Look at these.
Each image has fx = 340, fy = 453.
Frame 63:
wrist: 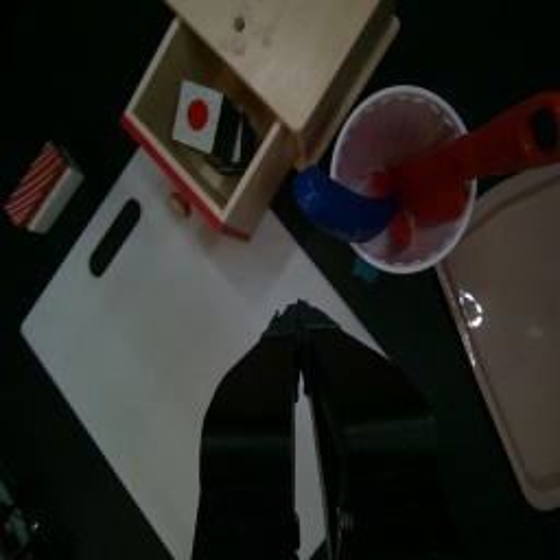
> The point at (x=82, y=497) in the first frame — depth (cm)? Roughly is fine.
Around 38 centimetres.
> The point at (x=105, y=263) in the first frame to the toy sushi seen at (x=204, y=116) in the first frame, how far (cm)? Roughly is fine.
Around 18 centimetres.
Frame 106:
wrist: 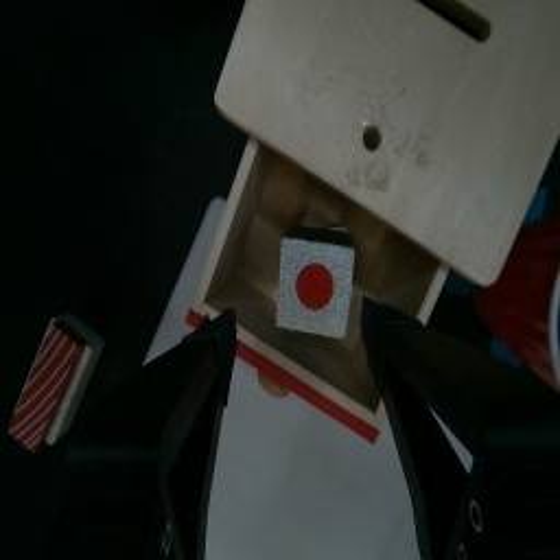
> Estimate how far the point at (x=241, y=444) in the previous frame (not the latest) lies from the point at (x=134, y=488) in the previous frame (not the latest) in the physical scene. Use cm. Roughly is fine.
It comes to 36 centimetres.
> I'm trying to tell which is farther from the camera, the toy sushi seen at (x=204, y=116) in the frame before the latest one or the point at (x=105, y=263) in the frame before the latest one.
Probably the point at (x=105, y=263) in the frame before the latest one.
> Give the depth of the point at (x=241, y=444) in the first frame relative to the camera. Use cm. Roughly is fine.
Depth: 7 centimetres.
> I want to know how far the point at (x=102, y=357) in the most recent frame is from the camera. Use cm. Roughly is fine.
The camera is 28 centimetres from the point at (x=102, y=357) in the most recent frame.
